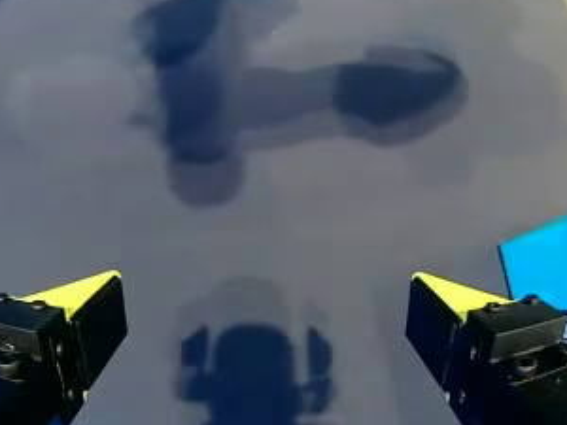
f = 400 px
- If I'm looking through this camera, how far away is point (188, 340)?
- 330 mm
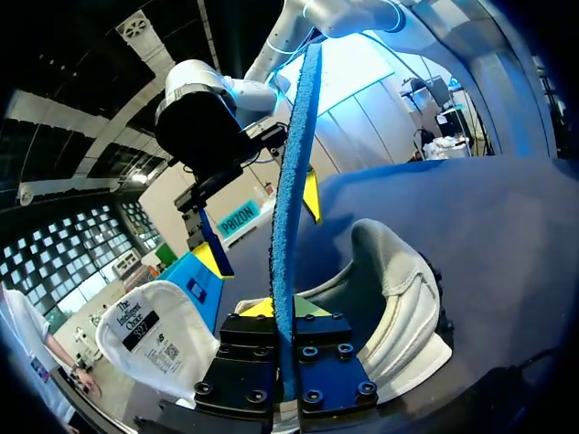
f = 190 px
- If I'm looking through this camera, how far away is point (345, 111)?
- 2014 mm
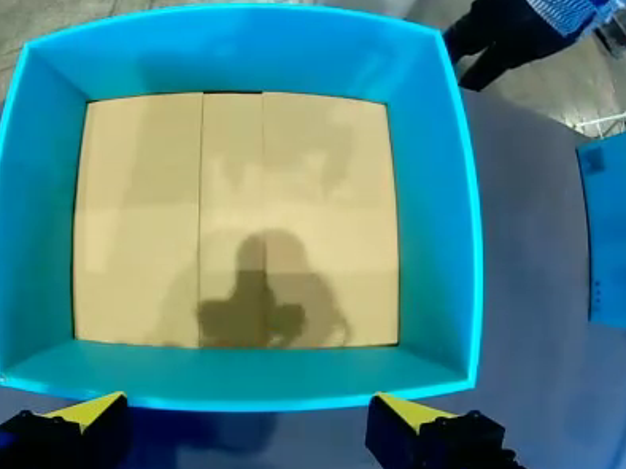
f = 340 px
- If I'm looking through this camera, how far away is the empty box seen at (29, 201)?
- 215 mm
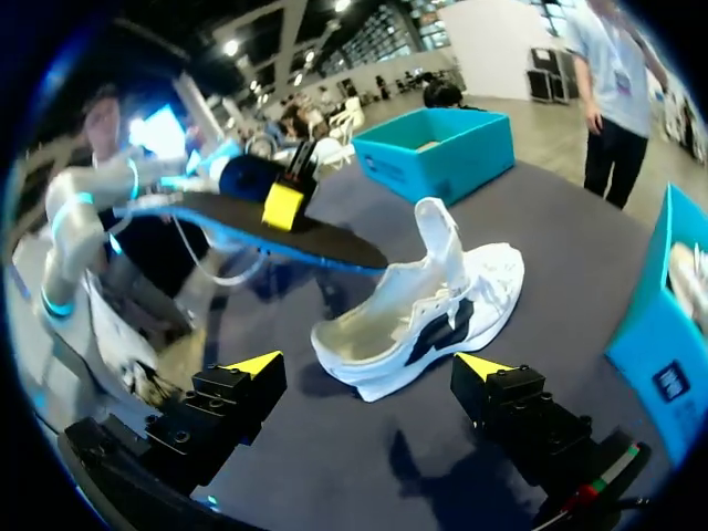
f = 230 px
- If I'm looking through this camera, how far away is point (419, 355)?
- 237 mm
